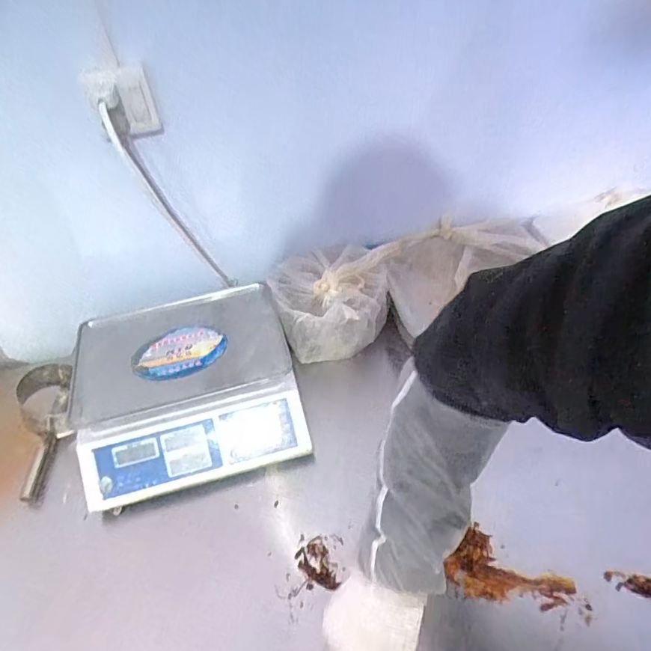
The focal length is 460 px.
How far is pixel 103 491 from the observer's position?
0.669 metres

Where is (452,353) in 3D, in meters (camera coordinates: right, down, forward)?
(0.108, 0.024, 0.395)

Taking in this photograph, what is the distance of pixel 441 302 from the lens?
85.3 centimetres

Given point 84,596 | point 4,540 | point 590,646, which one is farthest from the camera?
point 4,540

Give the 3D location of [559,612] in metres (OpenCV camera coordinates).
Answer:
(0.290, 0.355, 0.573)

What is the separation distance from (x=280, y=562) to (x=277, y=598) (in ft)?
0.145

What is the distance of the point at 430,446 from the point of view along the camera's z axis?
0.442 meters

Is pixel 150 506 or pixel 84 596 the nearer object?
pixel 84 596

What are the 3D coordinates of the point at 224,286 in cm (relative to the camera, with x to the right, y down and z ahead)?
(-19.2, -7.4, 87.6)

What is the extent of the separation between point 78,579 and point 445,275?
2.739 feet

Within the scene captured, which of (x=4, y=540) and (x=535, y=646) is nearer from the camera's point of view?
(x=535, y=646)

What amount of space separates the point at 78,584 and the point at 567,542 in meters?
0.660

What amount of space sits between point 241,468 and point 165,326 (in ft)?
0.983

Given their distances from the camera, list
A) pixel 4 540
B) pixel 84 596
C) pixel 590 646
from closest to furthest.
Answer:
1. pixel 590 646
2. pixel 84 596
3. pixel 4 540

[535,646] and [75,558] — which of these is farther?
[75,558]

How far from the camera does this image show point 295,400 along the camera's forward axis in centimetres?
71.5

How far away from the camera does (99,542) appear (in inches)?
25.70

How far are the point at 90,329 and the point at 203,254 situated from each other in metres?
0.233

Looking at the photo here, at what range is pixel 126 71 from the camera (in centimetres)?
60.1

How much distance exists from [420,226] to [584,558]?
0.684 metres

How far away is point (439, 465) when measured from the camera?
0.444 metres

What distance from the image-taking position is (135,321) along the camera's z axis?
0.821m

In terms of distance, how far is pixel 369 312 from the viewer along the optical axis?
2.559ft
